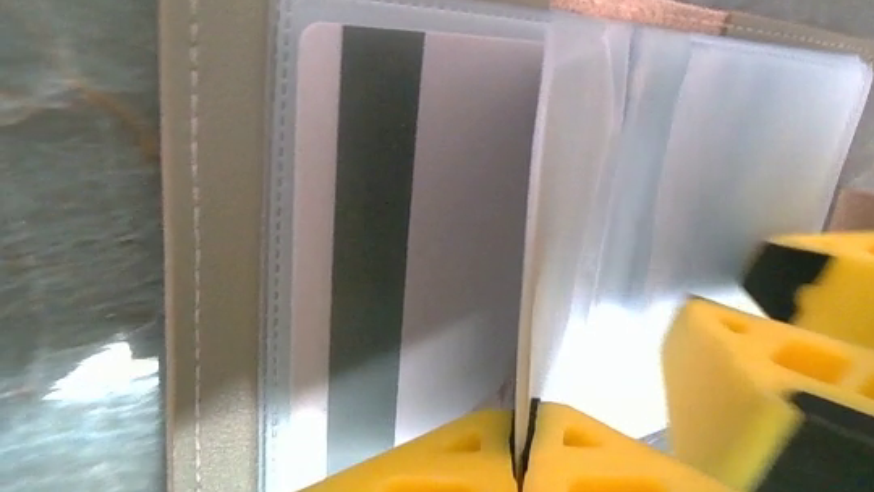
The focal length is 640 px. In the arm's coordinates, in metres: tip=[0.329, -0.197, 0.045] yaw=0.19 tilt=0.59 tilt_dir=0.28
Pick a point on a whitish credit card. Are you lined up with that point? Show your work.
Whitish credit card: pixel (471, 222)
Where the gripper would land: (434, 349)
Gap right in the image ≈ 0.008 m
Gap up in the image ≈ 0.023 m
Image right, in the arm's axes = (cos(yaw), sin(yaw)) = (cos(0.19), sin(0.19)) = (0.982, 0.189)
Image up, in the arm's axes = (-sin(yaw), cos(yaw)) = (-0.189, 0.982)
Move = gap right × image right + gap up × image up = 0.008 × (0.982, 0.189) + 0.023 × (-0.189, 0.982) = (0.004, 0.024) m
New position = tip + move = (0.329, -0.197) + (0.004, 0.024) = (0.333, -0.173) m
Distance to move = √(0.004² + 0.024²) = 0.024 m
Lined up (within 0.02 m)? 0.024 ≥ 0.02, so no
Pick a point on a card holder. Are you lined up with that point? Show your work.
Card holder: pixel (209, 157)
Where the gripper would land: (434, 349)
Gap right in the image ≈ -0.030 m
Gap up in the image ≈ 0.041 m
Image right, in the arm's axes = (cos(yaw), sin(yaw)) = (cos(0.19), sin(0.19)) = (0.982, 0.189)
Image up, in the arm's axes = (-sin(yaw), cos(yaw)) = (-0.189, 0.982)
Move = gap right × image right + gap up × image up = -0.030 × (0.982, 0.189) + 0.041 × (-0.189, 0.982) = (-0.037, 0.035) m
New position = tip + move = (0.329, -0.197) + (-0.037, 0.035) = (0.292, -0.162) m
Distance to move = √((-0.037)² + 0.035²) = 0.051 m
Lined up (within 0.02 m)? 0.051 ≥ 0.02, so no
